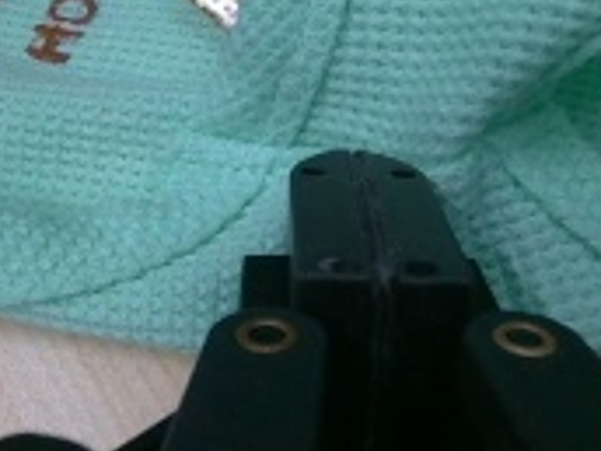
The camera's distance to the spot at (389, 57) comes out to 9.4 cm.
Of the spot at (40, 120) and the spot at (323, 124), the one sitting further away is the spot at (40, 120).
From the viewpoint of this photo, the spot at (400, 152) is 9.9 cm away.
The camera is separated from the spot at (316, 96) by 9.8 cm.
